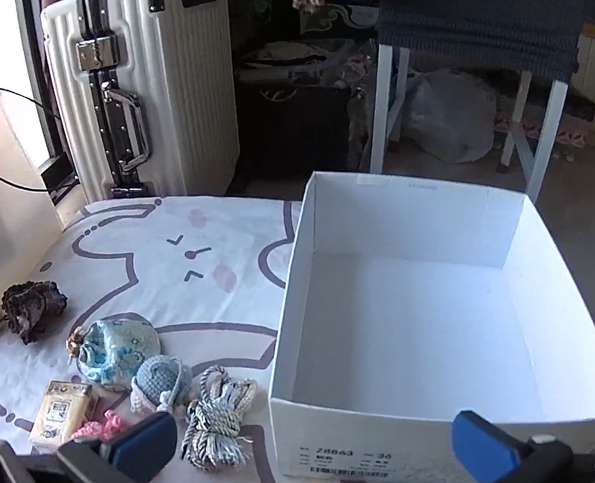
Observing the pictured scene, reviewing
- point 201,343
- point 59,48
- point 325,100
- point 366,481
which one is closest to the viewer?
point 366,481

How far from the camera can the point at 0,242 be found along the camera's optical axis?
1.768ft

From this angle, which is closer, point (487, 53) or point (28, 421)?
point (28, 421)

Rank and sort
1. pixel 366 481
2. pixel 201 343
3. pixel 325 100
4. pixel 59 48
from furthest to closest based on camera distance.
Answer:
pixel 325 100, pixel 59 48, pixel 201 343, pixel 366 481

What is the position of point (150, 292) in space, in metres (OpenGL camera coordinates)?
(-0.189, -0.060, -0.521)

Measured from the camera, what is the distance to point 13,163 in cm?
52.9

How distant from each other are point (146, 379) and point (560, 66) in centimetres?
76.9

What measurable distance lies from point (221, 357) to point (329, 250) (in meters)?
0.210

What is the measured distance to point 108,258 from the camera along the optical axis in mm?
590

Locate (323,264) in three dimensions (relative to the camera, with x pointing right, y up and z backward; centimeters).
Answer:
(3.3, -2.8, -53.7)

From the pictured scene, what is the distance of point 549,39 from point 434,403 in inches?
24.70

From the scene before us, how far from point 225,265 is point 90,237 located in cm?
26.4

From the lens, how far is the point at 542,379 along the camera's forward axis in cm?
35.3

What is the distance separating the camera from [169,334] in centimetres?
45.7

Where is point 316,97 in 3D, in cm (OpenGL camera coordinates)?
(4.6, 37.4, -106.0)

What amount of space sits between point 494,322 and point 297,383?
224mm

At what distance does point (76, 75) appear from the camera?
0.663m

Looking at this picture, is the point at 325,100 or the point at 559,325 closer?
the point at 559,325

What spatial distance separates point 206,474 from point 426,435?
0.192 metres

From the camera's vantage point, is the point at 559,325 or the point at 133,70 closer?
the point at 559,325

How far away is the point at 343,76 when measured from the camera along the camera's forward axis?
40.45 inches

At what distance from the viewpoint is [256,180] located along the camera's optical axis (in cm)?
125.1

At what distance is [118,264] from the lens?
0.574m
